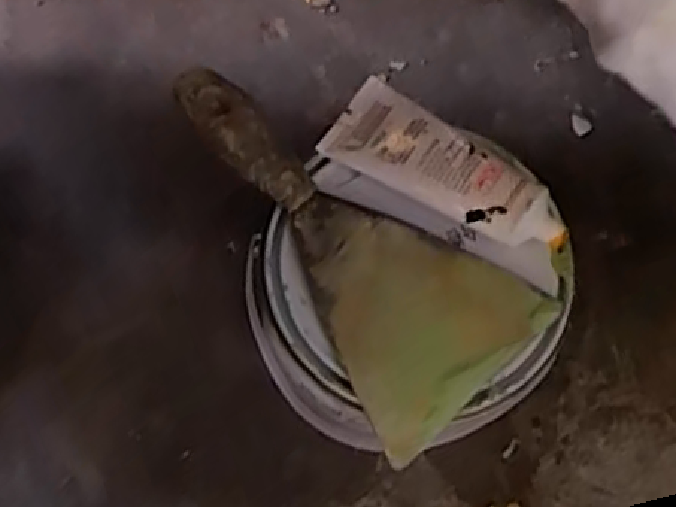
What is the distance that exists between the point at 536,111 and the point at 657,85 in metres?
0.337

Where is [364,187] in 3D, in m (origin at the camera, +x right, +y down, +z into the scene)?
(0.014, -0.034, 0.438)

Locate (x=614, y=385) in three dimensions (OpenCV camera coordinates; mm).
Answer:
(182, 87, 568)

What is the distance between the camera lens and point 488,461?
55.1 cm

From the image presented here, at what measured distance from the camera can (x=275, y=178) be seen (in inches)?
16.22

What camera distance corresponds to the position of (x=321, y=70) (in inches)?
24.09

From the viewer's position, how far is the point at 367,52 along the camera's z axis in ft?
2.039

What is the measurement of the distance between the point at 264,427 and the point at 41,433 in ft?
0.497

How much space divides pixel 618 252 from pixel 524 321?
20.9 cm

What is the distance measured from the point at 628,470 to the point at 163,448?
0.301 m

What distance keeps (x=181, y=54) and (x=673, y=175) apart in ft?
1.192

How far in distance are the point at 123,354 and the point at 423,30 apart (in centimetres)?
32.1

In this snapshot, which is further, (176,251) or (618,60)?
(176,251)

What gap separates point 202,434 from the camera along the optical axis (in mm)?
551

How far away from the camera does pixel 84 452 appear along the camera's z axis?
0.556 metres

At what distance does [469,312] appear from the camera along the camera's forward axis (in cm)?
41.7

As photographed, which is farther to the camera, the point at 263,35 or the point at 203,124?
the point at 263,35

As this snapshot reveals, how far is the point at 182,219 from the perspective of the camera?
23.06 inches

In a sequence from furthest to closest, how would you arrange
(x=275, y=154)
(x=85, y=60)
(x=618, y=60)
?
(x=85, y=60)
(x=275, y=154)
(x=618, y=60)

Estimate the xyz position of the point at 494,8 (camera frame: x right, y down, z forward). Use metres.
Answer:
(0.117, -0.184, 0.640)

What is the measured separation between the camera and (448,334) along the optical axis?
0.413 metres

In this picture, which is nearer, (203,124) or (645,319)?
(203,124)

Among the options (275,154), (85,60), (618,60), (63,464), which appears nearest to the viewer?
(618,60)
